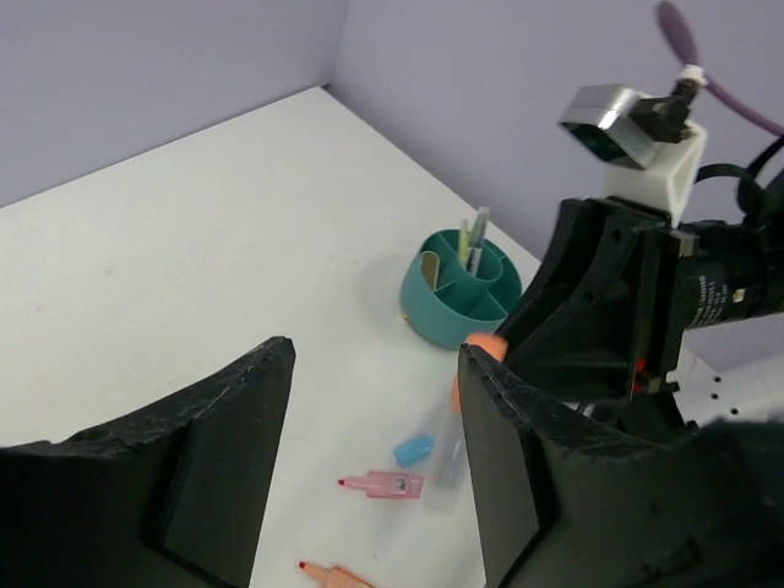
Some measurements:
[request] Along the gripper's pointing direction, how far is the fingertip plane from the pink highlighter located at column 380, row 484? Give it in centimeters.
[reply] Roughly 9.1 cm.
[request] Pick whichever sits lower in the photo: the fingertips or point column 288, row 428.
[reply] Point column 288, row 428.
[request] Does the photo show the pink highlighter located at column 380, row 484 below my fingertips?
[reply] Yes.
